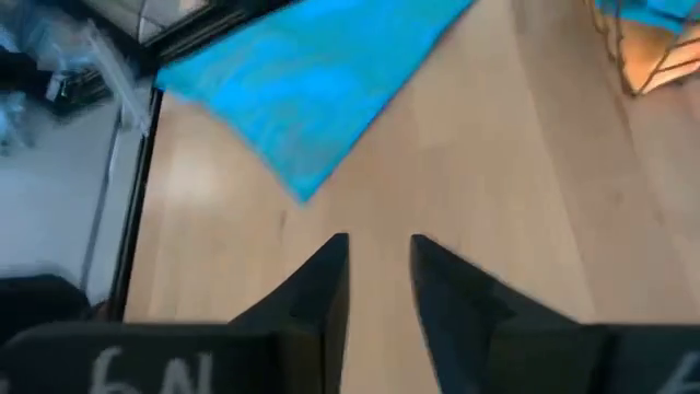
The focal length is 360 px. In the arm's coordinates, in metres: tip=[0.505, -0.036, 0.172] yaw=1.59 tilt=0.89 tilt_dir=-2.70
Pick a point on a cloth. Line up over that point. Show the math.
Cloth: pixel (302, 76)
Going straight down, the gripper lands at: (470, 312)
Error right in the image ≈ -0.140 m
Error up in the image ≈ 0.254 m
Image right, in the arm's axes = (cos(yaw), sin(yaw)) = (cos(1.59), sin(1.59)) = (-0.019, 1.000)
Image up, in the arm's axes = (-sin(yaw), cos(yaw)) = (-1.000, -0.019)
Move = error right × image right + error up × image up = -0.140 × (-0.019, 1.000) + 0.254 × (-1.000, -0.019) = (-0.251, -0.145) m
Goal = tip + move = (0.505, -0.036) + (-0.251, -0.145) = (0.254, -0.181) m
Distance to move = √((-0.251)² + (-0.145)²) = 0.290 m
Lined up already (within 0.02 m)? 0.290 ≥ 0.02, so no
